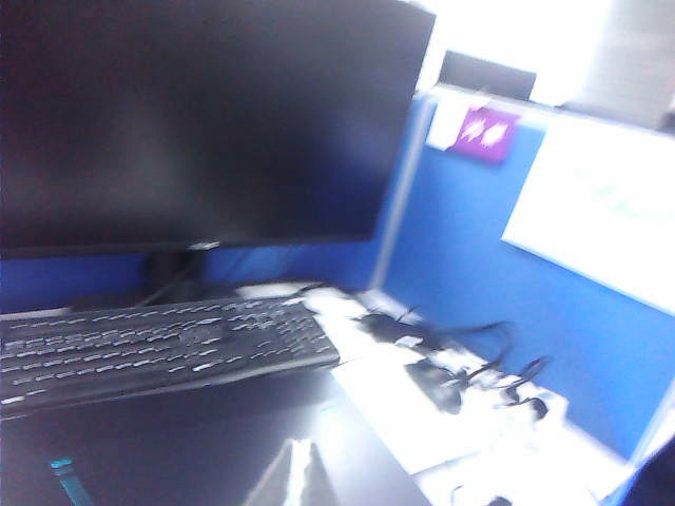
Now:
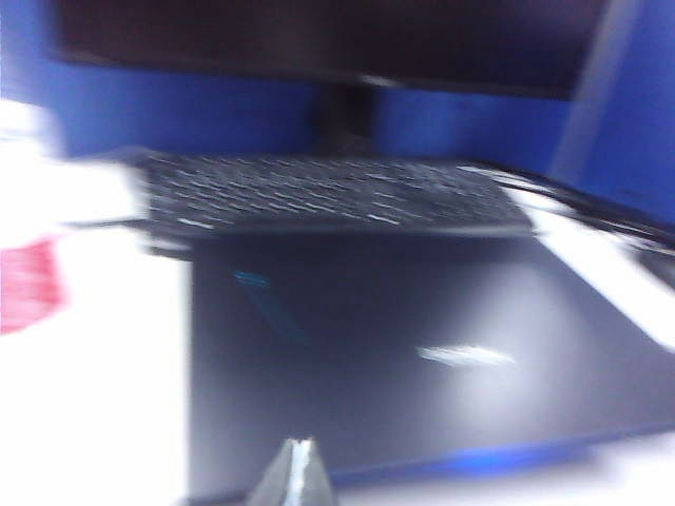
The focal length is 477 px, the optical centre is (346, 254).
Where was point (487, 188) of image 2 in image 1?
[303, 320]
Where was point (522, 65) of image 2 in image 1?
[324, 222]
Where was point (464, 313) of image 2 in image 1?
[258, 466]
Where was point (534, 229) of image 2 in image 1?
[337, 357]
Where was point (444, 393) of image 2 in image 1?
out of view
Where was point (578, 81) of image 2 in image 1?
[371, 228]
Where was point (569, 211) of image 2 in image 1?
[371, 332]
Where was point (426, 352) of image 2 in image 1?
out of view
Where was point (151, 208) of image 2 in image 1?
out of view
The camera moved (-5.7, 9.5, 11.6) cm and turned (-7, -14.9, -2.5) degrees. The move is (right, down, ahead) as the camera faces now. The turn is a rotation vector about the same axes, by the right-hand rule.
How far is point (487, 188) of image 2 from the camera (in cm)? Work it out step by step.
Same point in image 1: (303, 320)
Lens distortion: small
With the camera's turn undone = (303, 320) rotated by (7, 14.9, 2.5) degrees = (426, 262)
Shift in y = 262 − 188 = 74 px
Pixels from centre = 262 − 254 = 8 px
Depth = (focal length × move down − pixels from centre × move ahead) / shift = (477 × 9.5 − 8 × 11.6) / 74 = (4531.5 − 92.8) / 74 = 4438.7 / 74 = 60.0 cm
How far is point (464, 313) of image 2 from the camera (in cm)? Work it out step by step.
Same point in image 1: (258, 466)
Lens distortion: small
With the camera's turn undone = (258, 466) rotated by (7, 14.9, 2.5) degrees = (377, 396)
Shift in x = 377 − 464 = -87 px
Pixels from centre = 377 − 346 = 31 px
Depth = (focal length × move right − pixels from centre × move ahead) / shift = (477 × (-5.7) − 31 × 11.6) / (-87) = (-2718.9 − 359.6) / (-87) = -3078.5 / (-87) = 35.4 cm
